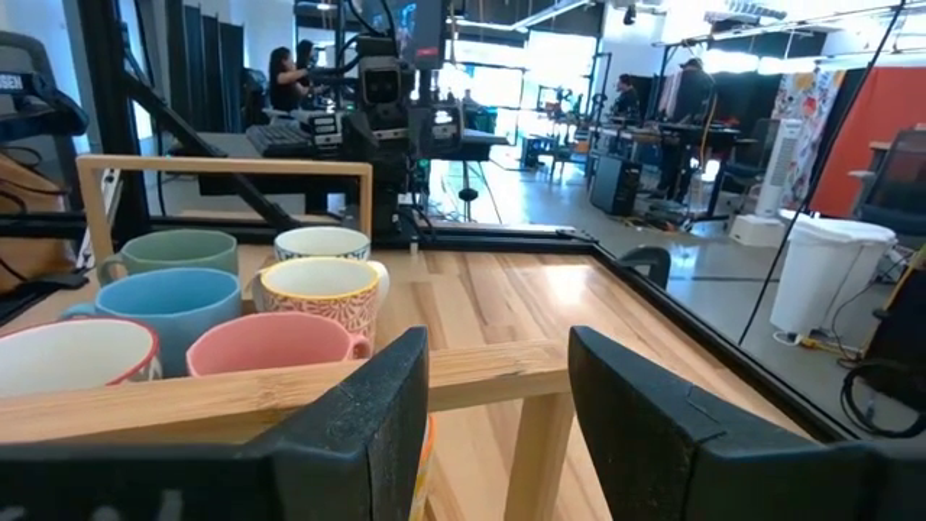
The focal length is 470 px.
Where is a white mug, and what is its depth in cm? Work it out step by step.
Pixel: (313, 240)
Edge pixels: (275, 243), (369, 243)
Span in pixels = 369 − 275 = 94 px
True span ≈ 8.4 cm
Distance = focal length × true span / span in pixels = 470 × 8.4 / 94 = 42.0 cm
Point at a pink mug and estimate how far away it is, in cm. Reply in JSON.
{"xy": [268, 340], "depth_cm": 31.4}
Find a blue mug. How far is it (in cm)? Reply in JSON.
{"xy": [181, 298], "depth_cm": 36.3}
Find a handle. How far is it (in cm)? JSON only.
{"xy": [113, 261], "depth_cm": 39.9}
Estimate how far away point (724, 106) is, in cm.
435.2
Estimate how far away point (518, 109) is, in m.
4.632
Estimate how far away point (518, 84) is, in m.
4.635
